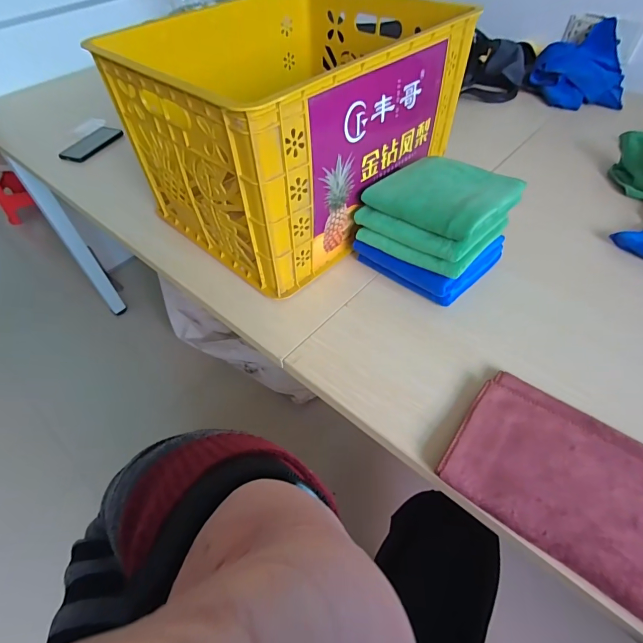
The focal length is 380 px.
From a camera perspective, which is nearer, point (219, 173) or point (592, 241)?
point (219, 173)

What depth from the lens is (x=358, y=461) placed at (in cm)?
108.2

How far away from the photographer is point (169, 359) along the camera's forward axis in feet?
6.33

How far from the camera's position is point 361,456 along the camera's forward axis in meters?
1.08

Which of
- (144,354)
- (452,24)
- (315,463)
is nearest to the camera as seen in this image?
(452,24)

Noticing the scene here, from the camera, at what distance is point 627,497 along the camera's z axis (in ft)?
1.27

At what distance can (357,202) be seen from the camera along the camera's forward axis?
0.59 meters

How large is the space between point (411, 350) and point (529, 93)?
1019 millimetres

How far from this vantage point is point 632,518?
1.231 feet

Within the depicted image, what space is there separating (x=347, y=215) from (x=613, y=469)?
0.46m

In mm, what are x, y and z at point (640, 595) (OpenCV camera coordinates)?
(275, 238, 336)

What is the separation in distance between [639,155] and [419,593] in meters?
0.88

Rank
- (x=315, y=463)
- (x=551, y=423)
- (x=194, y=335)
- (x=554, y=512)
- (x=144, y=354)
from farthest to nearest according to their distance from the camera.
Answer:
1. (x=144, y=354)
2. (x=194, y=335)
3. (x=315, y=463)
4. (x=551, y=423)
5. (x=554, y=512)

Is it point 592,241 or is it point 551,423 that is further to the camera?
point 592,241

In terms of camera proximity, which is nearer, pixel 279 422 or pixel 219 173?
pixel 219 173

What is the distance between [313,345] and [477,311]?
248 mm

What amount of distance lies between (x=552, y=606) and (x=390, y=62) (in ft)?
3.35

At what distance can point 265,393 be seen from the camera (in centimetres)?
129.2

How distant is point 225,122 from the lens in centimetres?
41.8

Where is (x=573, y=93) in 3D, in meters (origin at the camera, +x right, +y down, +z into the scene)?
(0.669, -0.608, 1.050)

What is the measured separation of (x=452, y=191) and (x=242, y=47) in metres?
0.56

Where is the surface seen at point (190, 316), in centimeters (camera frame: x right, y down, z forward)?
(-47.3, -1.6, 136.0)

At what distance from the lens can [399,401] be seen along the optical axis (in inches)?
19.06
